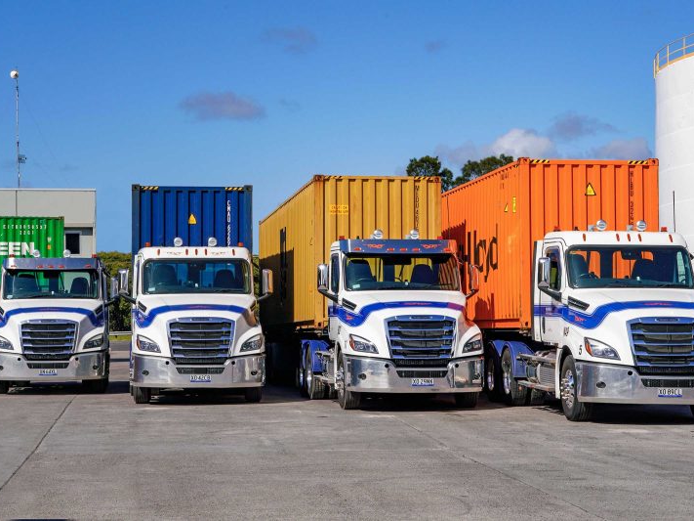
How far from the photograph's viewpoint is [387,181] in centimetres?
2218

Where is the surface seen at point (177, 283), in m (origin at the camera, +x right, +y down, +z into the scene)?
(-3.15, 0.43, 21.57)

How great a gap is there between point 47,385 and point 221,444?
1409cm

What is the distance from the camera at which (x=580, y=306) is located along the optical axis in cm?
1735

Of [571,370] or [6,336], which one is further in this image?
[6,336]

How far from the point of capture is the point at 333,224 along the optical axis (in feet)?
72.3

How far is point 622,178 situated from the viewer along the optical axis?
2047 centimetres

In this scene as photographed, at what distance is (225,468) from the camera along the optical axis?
476 inches

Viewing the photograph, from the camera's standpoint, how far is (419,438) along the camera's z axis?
49.2ft

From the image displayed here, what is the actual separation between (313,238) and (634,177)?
19.8ft

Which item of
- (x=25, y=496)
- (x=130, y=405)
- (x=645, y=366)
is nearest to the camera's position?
(x=25, y=496)

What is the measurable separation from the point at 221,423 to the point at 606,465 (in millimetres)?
6869

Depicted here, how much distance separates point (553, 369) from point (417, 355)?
2205 millimetres

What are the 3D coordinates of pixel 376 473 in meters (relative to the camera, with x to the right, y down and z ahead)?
(0.29, 2.14, 11.66)

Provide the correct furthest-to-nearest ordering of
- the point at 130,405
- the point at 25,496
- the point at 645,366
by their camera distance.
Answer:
1. the point at 130,405
2. the point at 645,366
3. the point at 25,496

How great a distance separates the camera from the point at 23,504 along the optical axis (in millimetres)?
9880

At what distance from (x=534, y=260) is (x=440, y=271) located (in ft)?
5.64

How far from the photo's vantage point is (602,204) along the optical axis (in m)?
20.3

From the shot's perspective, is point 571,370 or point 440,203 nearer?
point 571,370

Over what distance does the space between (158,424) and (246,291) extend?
16.5 feet

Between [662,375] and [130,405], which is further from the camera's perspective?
[130,405]

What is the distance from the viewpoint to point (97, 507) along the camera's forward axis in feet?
31.8

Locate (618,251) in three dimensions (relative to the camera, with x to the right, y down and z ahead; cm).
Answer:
(426, -14, 1813)
